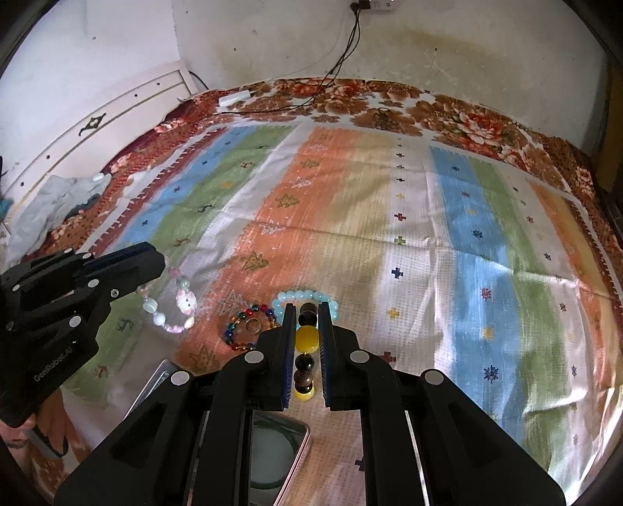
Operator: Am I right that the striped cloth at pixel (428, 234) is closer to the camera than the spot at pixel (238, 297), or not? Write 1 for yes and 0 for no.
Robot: 0
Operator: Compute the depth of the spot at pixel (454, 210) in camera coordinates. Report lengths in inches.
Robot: Around 14.7 inches.
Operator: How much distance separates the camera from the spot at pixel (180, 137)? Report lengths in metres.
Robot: Around 0.677 metres.
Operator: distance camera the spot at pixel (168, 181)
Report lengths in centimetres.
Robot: Around 49.5 centimetres.
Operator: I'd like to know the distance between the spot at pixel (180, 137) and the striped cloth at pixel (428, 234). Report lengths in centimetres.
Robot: Around 81.6 centimetres.
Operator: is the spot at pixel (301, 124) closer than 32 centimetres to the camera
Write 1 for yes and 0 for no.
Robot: 0
